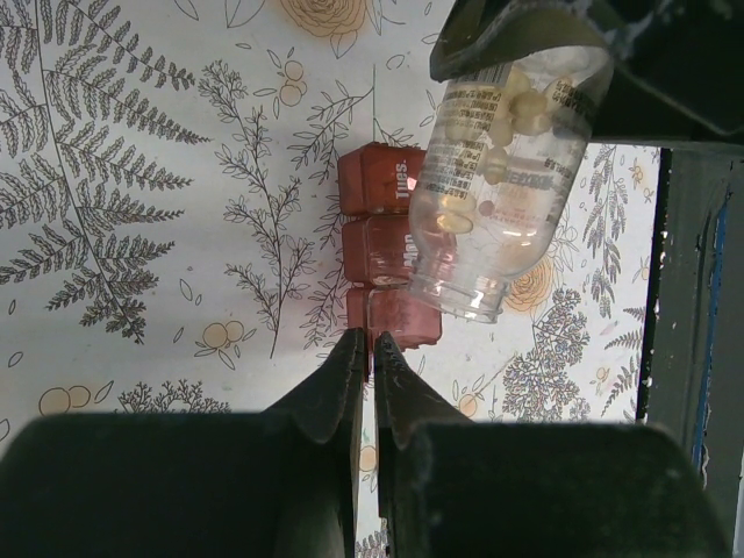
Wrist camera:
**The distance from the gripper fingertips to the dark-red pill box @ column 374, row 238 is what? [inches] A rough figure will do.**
Distance is 2 inches.

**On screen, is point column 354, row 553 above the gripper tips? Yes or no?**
No.

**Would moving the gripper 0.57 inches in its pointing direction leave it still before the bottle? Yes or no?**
Yes

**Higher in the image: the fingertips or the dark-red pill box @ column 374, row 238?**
In the image, the dark-red pill box @ column 374, row 238 appears higher than the fingertips.

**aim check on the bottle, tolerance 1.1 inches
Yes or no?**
No

